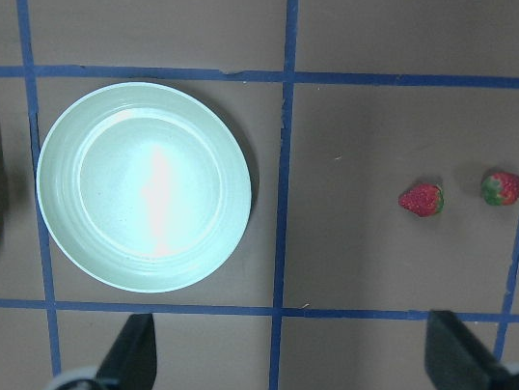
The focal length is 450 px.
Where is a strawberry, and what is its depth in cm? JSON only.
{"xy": [424, 199], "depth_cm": 41.2}
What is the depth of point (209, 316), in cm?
47.3
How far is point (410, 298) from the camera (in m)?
0.465
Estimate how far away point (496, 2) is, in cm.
39.3
